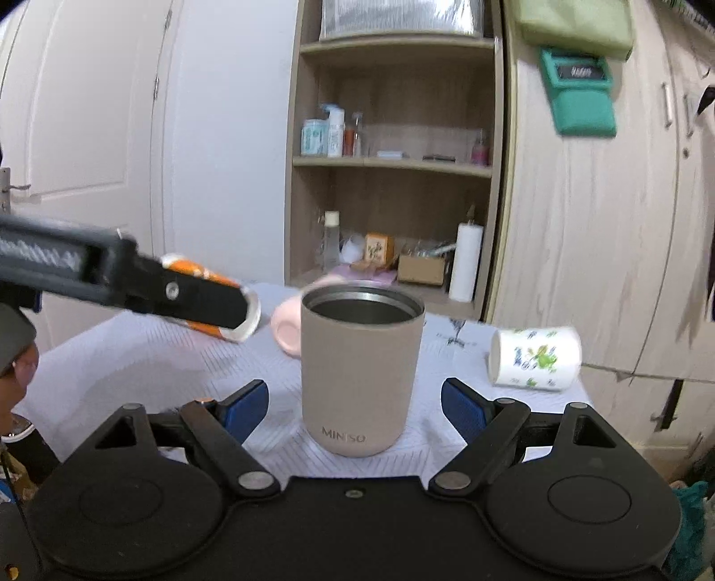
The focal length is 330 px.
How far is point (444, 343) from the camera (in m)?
0.38
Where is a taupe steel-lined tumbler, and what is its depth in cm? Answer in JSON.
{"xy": [361, 331], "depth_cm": 17.0}
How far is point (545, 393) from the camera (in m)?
0.29
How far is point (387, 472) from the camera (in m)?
0.20
